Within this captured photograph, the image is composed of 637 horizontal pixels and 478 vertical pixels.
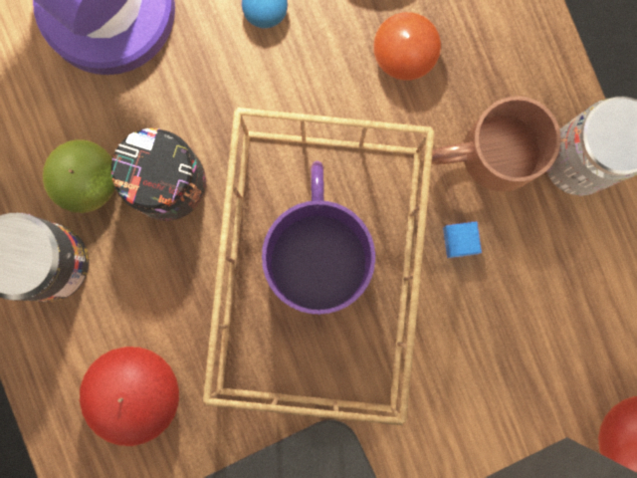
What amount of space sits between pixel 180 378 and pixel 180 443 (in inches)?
2.16

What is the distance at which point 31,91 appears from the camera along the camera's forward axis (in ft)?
3.232

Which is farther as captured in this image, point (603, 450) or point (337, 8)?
point (337, 8)

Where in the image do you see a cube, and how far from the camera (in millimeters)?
(462,239), 951 millimeters

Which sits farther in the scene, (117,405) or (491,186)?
(491,186)

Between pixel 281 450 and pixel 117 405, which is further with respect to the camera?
pixel 281 450

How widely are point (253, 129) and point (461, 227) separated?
198mm

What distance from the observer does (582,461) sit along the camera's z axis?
2.467 feet

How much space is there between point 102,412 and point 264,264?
0.585 feet

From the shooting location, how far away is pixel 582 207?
0.979 metres

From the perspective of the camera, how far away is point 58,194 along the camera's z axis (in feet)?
3.053

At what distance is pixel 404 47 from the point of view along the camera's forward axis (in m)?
0.931

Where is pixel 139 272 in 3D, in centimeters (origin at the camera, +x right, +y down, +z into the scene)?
(-15.4, 2.9, 97.5)

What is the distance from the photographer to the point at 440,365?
3.184ft

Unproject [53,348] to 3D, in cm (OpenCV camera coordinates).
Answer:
(-22.7, 9.3, 97.1)

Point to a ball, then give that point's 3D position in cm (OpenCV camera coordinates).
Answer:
[407,46], at (7.3, -15.8, 93.1)

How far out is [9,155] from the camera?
98.2 centimetres

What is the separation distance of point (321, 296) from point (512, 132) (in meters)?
0.216

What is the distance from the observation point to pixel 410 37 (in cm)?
93.1
